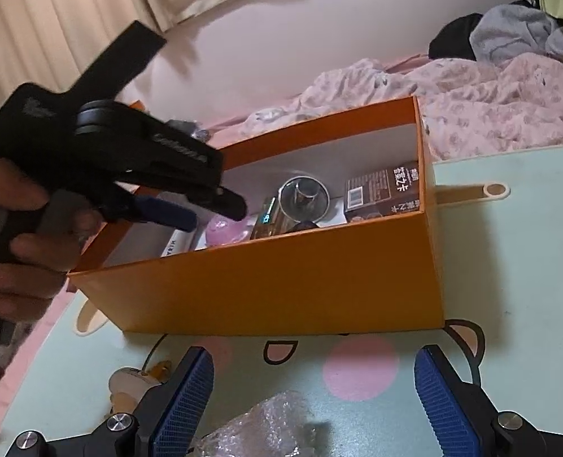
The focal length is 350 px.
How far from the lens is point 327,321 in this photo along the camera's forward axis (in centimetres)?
16.0

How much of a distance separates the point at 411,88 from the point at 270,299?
966 millimetres

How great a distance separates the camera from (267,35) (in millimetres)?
1334

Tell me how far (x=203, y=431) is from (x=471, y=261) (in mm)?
166

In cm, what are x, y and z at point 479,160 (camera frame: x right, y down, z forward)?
(15.2, -5.6, 23.7)

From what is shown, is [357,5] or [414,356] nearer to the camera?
[414,356]

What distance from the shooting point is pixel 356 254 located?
0.415 feet

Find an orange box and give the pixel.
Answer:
(291, 289)

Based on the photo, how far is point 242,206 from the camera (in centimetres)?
24.3

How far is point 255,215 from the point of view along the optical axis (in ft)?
0.956

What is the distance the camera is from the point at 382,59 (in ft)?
4.197

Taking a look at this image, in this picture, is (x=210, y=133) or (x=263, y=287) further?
(x=210, y=133)

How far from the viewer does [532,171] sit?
0.199 metres

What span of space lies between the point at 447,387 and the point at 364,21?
145.1 centimetres

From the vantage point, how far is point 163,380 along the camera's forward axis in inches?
7.50

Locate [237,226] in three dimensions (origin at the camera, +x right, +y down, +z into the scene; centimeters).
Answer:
(-3.5, -0.2, 27.9)

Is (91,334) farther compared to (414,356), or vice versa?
(91,334)

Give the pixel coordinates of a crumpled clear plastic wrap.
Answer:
[263,439]

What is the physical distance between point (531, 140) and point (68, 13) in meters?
2.014
